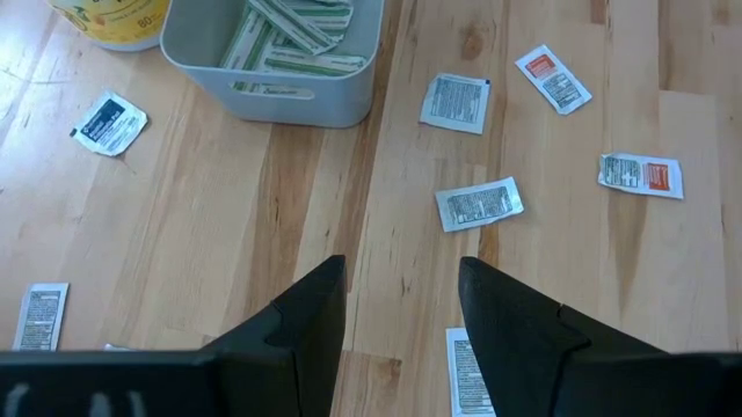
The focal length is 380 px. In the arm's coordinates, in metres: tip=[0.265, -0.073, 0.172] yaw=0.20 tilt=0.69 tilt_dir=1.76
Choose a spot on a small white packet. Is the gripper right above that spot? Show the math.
Small white packet: pixel (542, 67)
Where the gripper would land: (386, 315)
Error right in the picture ≈ 0.131 m
Error up in the picture ≈ 0.199 m
Picture right, in the arm's axes = (cos(yaw), sin(yaw)) = (cos(0.20), sin(0.20)) = (0.980, 0.199)
Picture up, in the arm's axes = (-sin(yaw), cos(yaw)) = (-0.199, 0.980)
Move = error right · picture right + error up · picture up = 0.131 · (0.980, 0.199) + 0.199 · (-0.199, 0.980) = (0.089, 0.221) m
Target = tip + move = (0.265, -0.073) + (0.089, 0.221) = (0.354, 0.148) m
Length of the move = √(0.089² + 0.221²) = 0.238 m
Lined up (within 0.02 m)? 0.238 ≥ 0.02, so no
